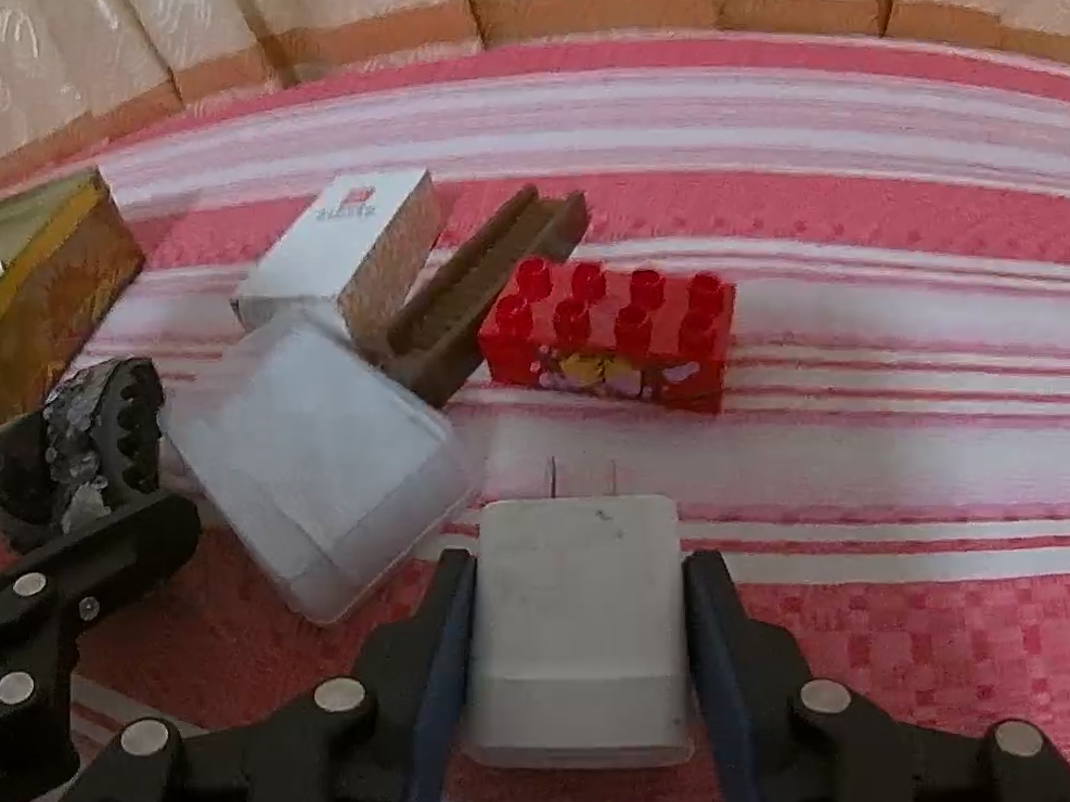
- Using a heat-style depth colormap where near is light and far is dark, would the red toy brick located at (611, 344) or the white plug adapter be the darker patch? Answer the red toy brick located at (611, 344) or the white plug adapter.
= the red toy brick
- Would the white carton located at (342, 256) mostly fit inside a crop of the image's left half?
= yes
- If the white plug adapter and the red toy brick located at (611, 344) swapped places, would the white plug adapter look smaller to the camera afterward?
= yes
